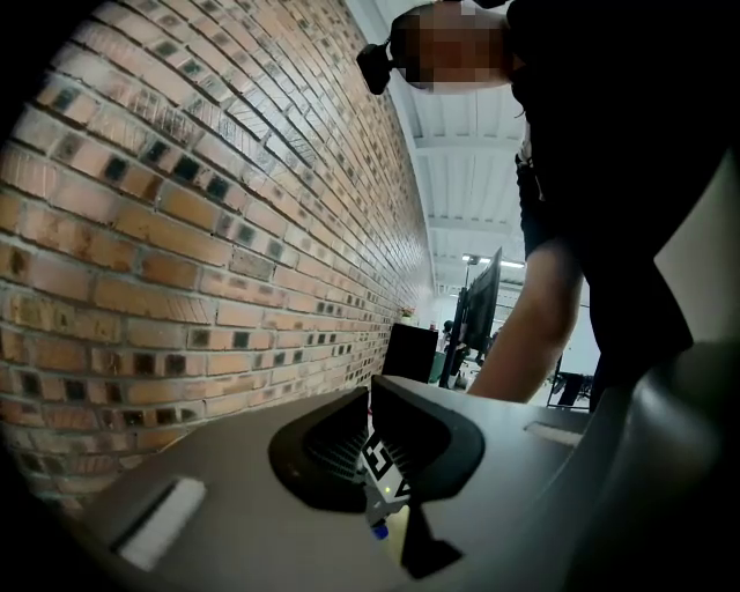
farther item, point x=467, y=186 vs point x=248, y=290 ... point x=467, y=186
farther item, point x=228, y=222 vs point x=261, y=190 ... point x=261, y=190
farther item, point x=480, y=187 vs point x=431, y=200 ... point x=431, y=200
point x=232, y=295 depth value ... 328 mm
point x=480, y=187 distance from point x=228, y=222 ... 2865 mm
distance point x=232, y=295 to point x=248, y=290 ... 39 mm
